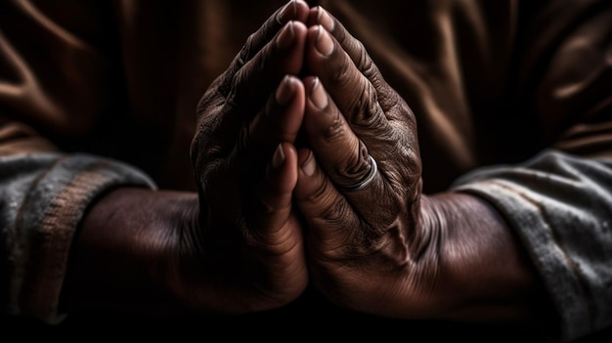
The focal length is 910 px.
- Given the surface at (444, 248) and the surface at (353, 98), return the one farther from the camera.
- The surface at (444, 248)
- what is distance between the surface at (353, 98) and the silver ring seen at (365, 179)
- Approx. 4.2 cm
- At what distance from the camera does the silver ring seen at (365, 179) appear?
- Approx. 46.0 cm
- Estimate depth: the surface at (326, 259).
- Approx. 48.8 cm
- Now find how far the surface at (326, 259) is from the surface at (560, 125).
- Approx. 24.2 cm
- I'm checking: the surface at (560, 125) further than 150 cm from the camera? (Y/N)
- N
